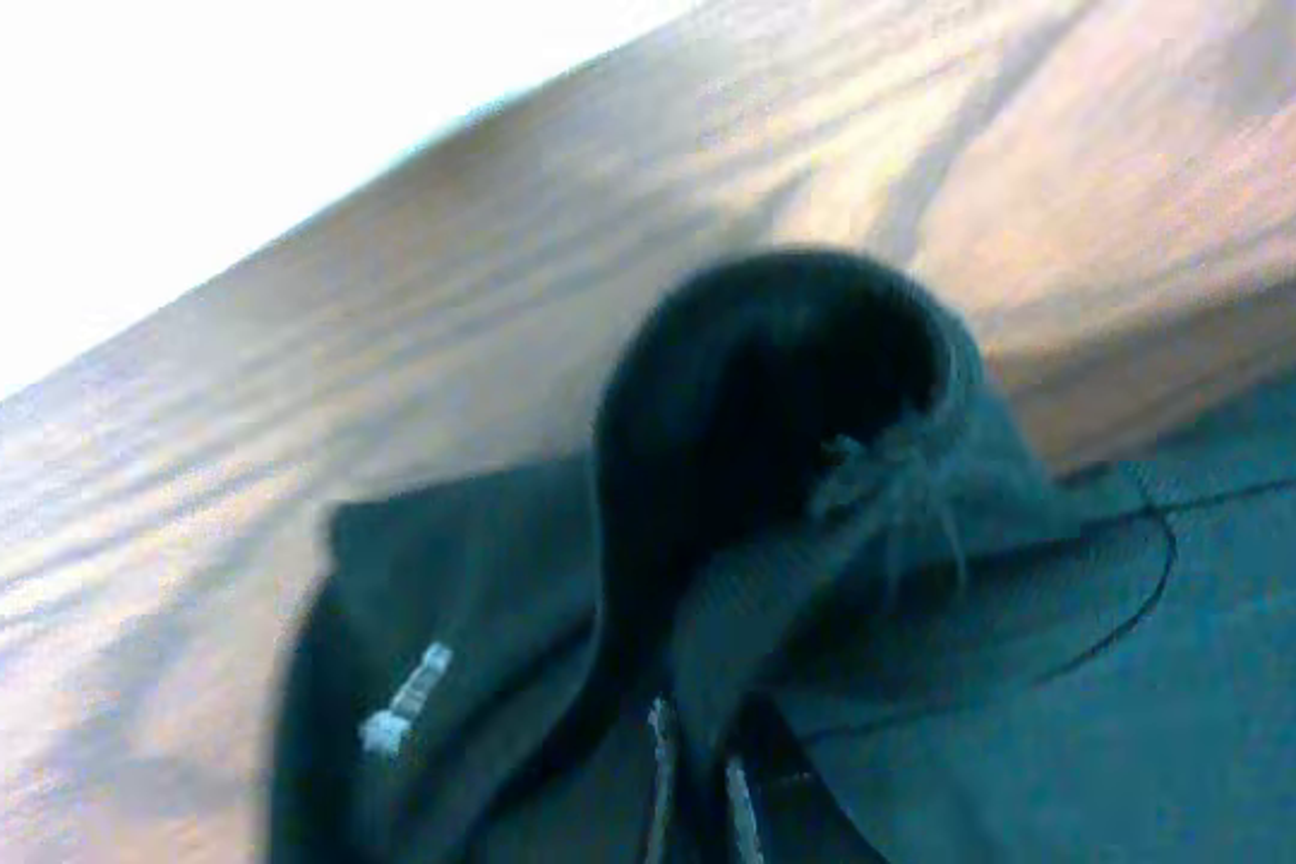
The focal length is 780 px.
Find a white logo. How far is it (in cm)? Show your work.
Position in the image: (385, 730)
Opposite edges: (372, 750), (436, 644)
Span in the image = √((436 - 372)² + (750 - 644)²) = 124 px
Real span ≈ 2.5 cm
Distance = focal length × real span / span in the image = 780 × 2.5 / 124 = 15.7 cm
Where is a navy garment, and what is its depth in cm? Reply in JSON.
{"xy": [1141, 680], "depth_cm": 15.3}
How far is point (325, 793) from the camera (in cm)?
15.9
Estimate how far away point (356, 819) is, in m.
0.16
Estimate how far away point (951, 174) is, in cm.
18.8
